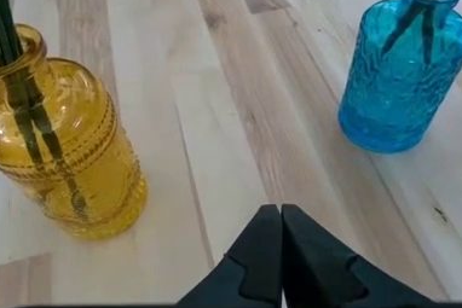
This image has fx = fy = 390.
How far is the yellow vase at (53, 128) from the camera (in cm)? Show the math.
Real span ≈ 6.0 cm
Edges: (9, 176), (98, 80)
Span in the image = √((98 - 9)² + (176 - 80)²) = 131 px
Distance = focal length × real span / span in the image = 390 × 6.0 / 131 = 17.9 cm
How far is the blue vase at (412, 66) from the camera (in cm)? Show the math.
Real span ≈ 6.0 cm
Edges: (354, 50), (454, 79)
Span in the image = √((454 - 354)² + (79 - 50)²) = 104 px
Distance = focal length × real span / span in the image = 390 × 6.0 / 104 = 22.5 cm
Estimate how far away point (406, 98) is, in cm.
23.4
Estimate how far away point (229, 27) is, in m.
0.358
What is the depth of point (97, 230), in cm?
23.1
